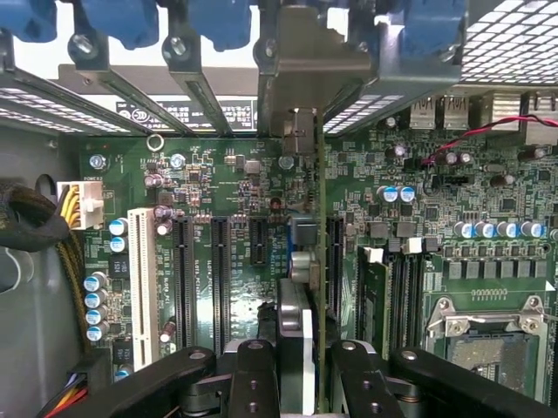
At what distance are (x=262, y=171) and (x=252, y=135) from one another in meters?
0.02

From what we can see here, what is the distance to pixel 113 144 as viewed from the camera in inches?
7.12

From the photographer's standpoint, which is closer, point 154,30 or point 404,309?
point 154,30

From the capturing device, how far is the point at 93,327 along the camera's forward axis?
0.592 feet

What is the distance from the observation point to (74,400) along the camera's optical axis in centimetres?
16.1

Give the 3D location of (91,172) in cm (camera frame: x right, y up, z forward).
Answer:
(-10.0, 2.1, 18.1)

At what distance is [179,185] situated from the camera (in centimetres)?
18.5

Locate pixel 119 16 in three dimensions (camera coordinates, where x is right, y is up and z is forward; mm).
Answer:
(-30, 37, 64)

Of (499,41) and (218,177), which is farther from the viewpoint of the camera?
(218,177)

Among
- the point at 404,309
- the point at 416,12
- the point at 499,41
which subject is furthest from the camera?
the point at 404,309

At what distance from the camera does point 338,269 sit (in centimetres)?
18.7

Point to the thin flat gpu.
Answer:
(320,262)

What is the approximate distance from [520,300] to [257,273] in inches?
6.19

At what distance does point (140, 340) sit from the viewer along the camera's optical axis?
0.18 m

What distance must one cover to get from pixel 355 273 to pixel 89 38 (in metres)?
0.17

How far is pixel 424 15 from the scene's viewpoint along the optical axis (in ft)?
0.22

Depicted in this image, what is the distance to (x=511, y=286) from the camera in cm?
20.1

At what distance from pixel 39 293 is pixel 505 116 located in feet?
0.78

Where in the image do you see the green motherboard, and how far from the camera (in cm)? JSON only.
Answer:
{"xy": [219, 174], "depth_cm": 18.6}
